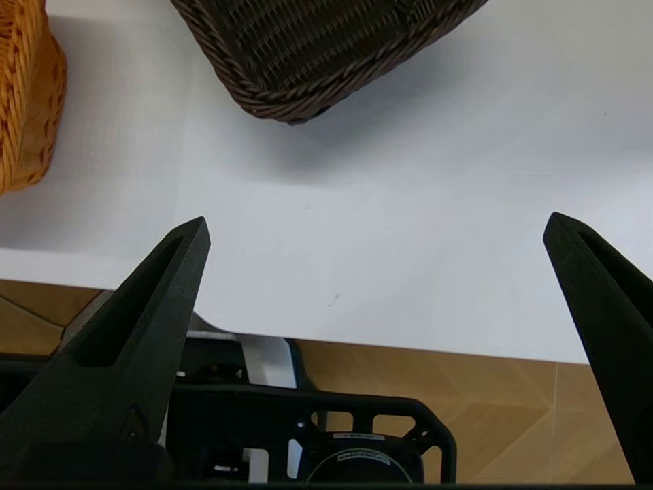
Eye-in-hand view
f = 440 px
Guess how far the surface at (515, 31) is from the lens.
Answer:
approximately 0.373m
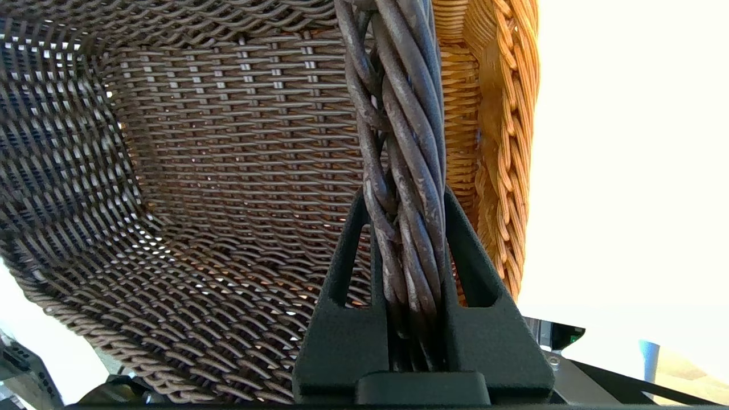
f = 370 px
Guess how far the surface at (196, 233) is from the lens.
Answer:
approximately 0.270m
